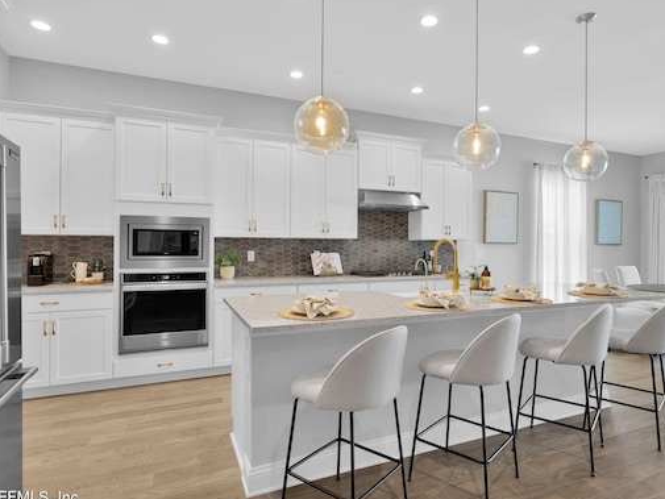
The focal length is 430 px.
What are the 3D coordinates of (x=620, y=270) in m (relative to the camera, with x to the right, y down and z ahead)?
(4.02, 0.29, 5.85)

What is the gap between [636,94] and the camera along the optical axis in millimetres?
4371

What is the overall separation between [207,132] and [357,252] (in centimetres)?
219

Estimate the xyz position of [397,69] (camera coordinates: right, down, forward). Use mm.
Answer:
(601, -1667, 3960)

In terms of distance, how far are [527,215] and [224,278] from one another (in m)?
4.48

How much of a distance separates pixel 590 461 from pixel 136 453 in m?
2.61

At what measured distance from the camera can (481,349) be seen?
2.01 metres

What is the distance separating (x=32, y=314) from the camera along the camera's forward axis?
3.51 metres

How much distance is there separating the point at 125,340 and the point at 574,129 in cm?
595

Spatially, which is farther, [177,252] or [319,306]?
[177,252]

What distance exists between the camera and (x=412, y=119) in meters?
5.54

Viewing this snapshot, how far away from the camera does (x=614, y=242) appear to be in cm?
697

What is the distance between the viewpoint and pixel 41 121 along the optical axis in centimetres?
370

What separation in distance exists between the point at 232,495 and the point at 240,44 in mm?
3197

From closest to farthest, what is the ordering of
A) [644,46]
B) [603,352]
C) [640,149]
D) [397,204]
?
[603,352] < [644,46] < [397,204] < [640,149]

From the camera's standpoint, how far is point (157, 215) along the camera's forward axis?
3.92 m

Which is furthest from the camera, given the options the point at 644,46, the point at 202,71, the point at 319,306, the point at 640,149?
the point at 640,149

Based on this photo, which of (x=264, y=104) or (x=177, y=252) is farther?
(x=264, y=104)

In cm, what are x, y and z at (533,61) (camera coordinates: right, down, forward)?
(177, -165, 369)

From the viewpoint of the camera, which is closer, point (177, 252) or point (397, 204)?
point (177, 252)

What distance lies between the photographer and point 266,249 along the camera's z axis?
4813mm

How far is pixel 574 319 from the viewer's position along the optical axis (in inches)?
121

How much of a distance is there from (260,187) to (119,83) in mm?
1613
